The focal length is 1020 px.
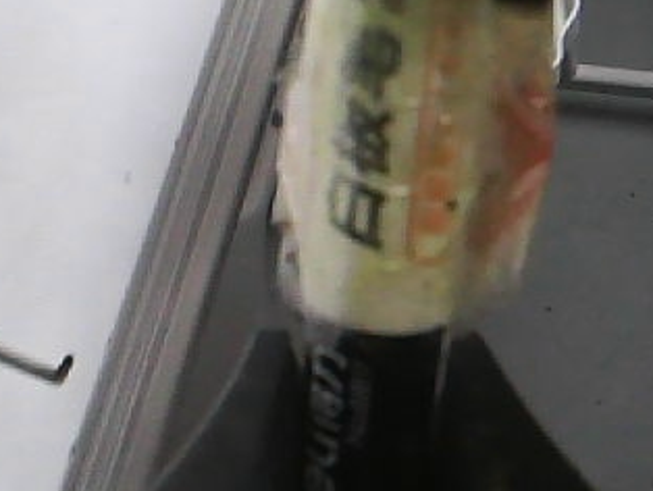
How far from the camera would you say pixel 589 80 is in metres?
1.035

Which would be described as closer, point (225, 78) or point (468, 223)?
point (468, 223)

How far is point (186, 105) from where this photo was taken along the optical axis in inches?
9.74

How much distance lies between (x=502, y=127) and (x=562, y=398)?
3.225ft

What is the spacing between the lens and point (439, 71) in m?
0.079

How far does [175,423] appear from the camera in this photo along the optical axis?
23.9 centimetres

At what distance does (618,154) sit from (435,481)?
1.035m

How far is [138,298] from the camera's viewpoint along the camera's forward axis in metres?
0.239

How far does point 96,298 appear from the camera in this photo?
23.4 cm

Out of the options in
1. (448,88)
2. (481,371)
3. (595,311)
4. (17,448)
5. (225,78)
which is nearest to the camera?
(448,88)

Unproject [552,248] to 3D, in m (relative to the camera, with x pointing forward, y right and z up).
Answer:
(1.076, 0.237, -0.003)

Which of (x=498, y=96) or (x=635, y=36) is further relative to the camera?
(x=635, y=36)

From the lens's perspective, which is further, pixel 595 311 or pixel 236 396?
pixel 595 311

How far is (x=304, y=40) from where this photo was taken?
0.288 feet

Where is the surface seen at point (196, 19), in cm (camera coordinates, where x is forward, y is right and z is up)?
(25.0, -3.2, 5.6)

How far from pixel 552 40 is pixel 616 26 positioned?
110.3 cm

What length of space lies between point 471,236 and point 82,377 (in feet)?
0.528

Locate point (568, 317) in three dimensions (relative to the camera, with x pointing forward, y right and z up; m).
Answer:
(1.050, 0.246, -0.072)

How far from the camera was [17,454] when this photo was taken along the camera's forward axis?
0.224 metres

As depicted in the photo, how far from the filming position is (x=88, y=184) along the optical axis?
23.4 cm

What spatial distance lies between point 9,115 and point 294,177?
15.1 centimetres

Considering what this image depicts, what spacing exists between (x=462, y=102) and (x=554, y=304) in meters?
1.006

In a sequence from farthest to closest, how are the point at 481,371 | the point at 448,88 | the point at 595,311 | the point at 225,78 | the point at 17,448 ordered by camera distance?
the point at 595,311 → the point at 225,78 → the point at 17,448 → the point at 481,371 → the point at 448,88
